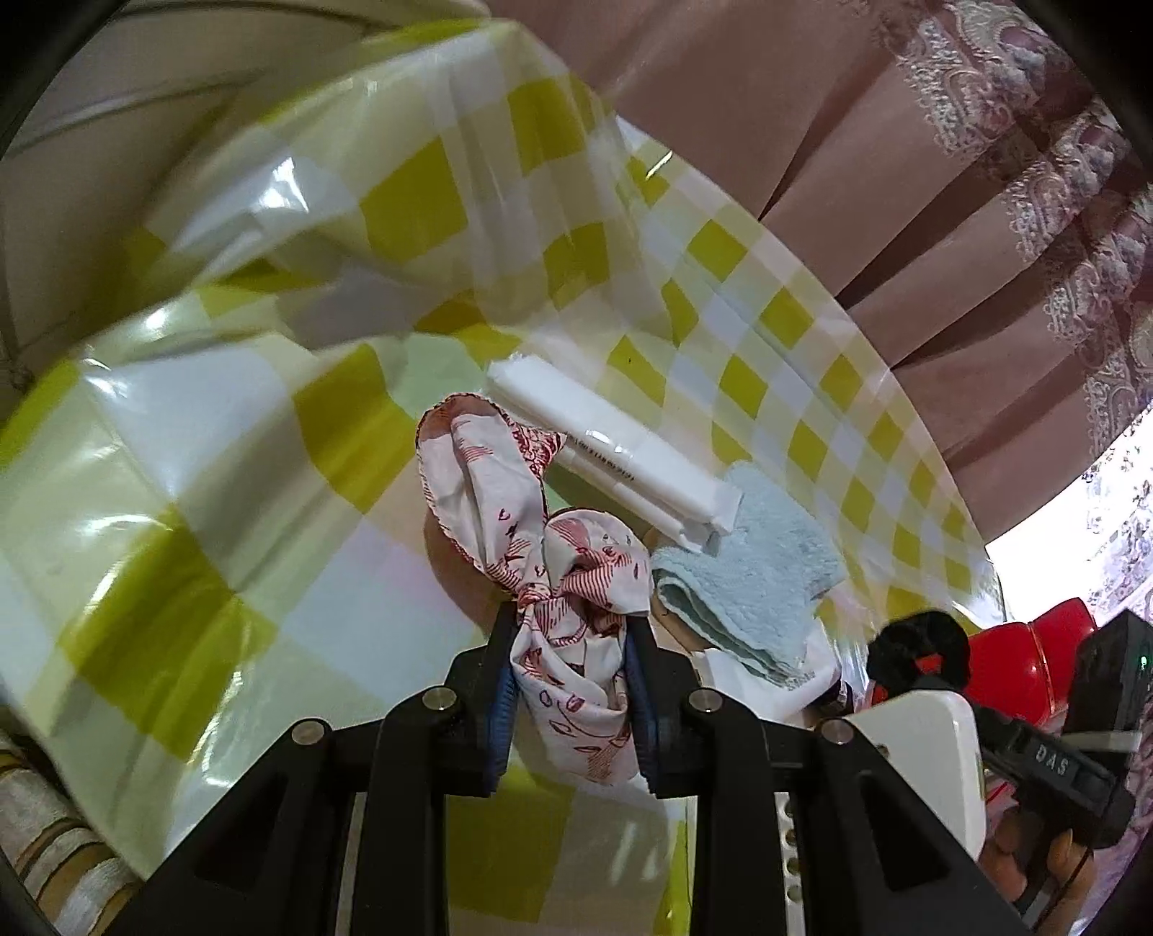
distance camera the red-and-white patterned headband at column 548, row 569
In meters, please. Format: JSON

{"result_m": 0.107}

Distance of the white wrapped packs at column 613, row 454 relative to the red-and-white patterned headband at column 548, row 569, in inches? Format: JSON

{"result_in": 3.7}

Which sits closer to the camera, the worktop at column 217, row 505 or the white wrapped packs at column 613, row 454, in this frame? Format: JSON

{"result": "worktop"}

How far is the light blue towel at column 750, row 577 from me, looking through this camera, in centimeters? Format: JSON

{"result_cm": 19.5}

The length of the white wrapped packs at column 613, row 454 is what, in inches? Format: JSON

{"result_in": 5.2}

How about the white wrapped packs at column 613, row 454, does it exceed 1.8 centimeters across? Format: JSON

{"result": true}

